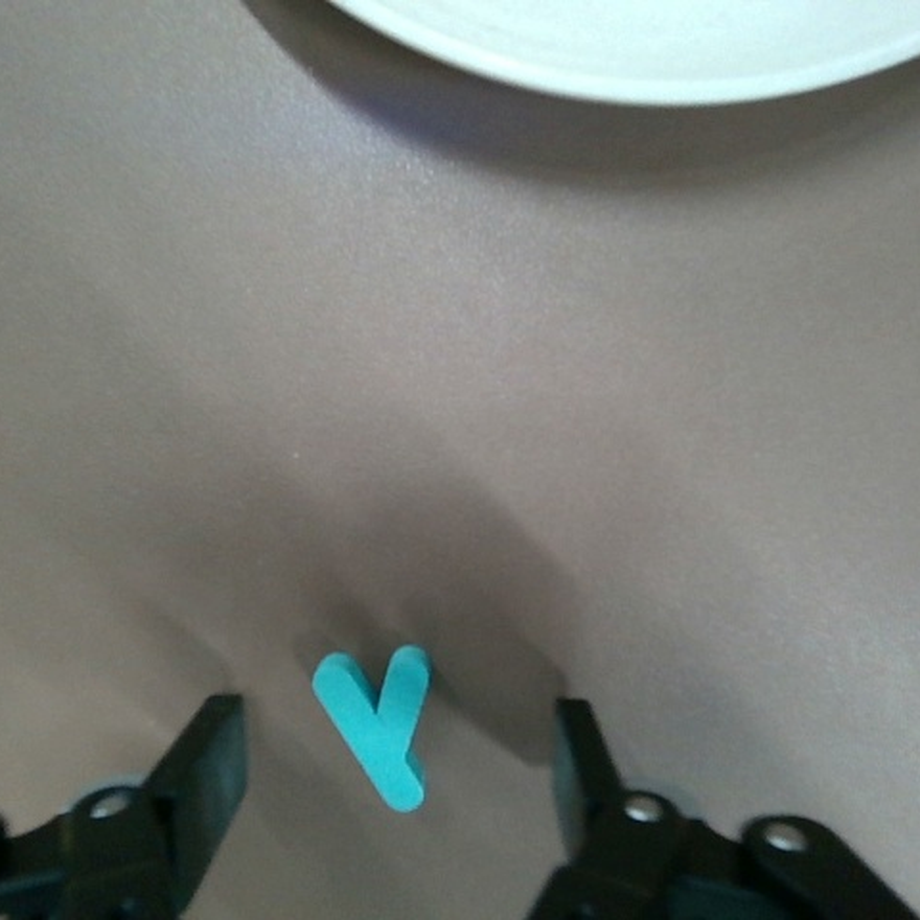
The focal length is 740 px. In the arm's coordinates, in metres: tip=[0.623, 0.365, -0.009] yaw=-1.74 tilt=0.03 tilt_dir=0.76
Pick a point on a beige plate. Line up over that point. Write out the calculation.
Beige plate: pixel (660, 50)
Going straight down, the gripper lands at: (404, 732)
Error right in the picture: about 0.047 m
Error up in the picture: about 0.130 m
Picture right, in the arm's axes = (cos(yaw), sin(yaw)) = (cos(-1.74), sin(-1.74)) = (-0.168, -0.986)
Picture up, in the arm's axes = (-sin(yaw), cos(yaw)) = (0.986, -0.168)
Move = error right * picture right + error up * picture up = 0.047 * (-0.168, -0.986) + 0.130 * (0.986, -0.168) = (0.120, -0.068) m
Goal = tip + move = (0.623, 0.365) + (0.120, -0.068) = (0.743, 0.297) m
Distance to move = sqrt(0.120^2 + (-0.068)^2) = 0.138 m
Lined up already (within 0.02 m)? 0.138 >= 0.02, so no
